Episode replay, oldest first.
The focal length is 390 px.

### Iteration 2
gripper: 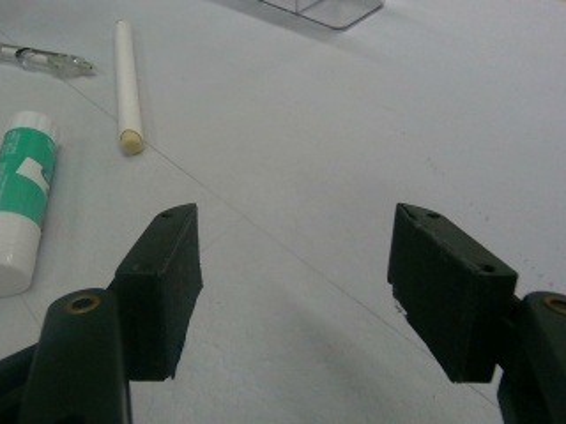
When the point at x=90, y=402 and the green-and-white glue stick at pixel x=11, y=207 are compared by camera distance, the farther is the green-and-white glue stick at pixel x=11, y=207.

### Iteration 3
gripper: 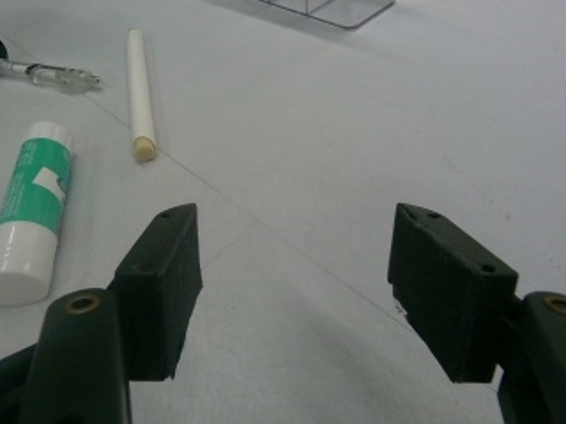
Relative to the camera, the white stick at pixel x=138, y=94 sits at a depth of 231 millimetres.
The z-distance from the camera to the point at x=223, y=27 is 300 millimetres.
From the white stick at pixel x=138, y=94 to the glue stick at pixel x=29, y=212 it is 105 millimetres.

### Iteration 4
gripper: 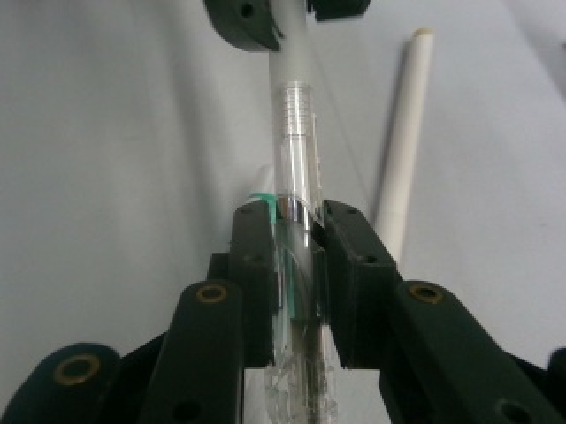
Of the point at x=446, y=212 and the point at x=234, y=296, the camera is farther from the point at x=446, y=212.
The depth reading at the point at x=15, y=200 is 152 millimetres.
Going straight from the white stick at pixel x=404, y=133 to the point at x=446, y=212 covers 44 millimetres.

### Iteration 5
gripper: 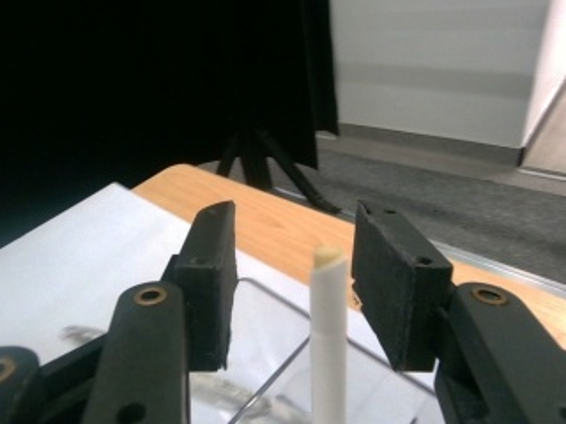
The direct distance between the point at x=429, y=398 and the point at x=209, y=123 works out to 1107 millimetres.
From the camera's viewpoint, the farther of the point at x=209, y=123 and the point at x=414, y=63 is the point at x=414, y=63.
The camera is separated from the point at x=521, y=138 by 1378 millimetres.
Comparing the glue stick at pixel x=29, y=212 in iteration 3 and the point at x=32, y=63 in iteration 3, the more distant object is the point at x=32, y=63 in iteration 3.
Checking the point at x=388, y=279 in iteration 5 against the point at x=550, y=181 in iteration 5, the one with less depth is the point at x=388, y=279 in iteration 5.
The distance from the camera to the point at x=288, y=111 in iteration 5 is 1262 millimetres.
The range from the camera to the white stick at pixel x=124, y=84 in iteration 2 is 231 millimetres.
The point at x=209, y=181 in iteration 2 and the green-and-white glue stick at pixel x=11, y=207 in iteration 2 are 87 millimetres apart.
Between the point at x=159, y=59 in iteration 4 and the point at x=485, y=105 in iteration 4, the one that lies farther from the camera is the point at x=485, y=105 in iteration 4.
